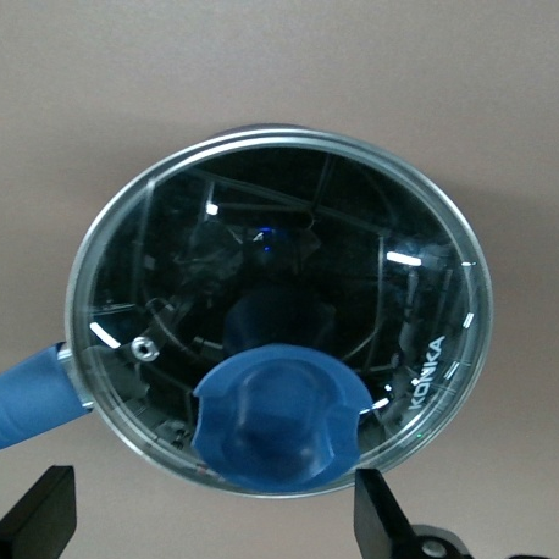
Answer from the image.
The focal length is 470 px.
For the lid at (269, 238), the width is 6.9 inches.
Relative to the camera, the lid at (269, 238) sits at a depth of 7.8 inches.
